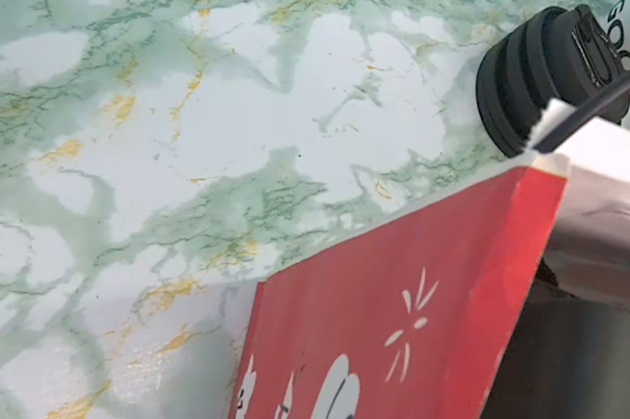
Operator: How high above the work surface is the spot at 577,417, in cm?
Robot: 25.4 cm
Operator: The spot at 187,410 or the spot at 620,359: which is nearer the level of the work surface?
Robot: The spot at 187,410
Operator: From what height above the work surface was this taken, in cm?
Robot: 34.4 cm
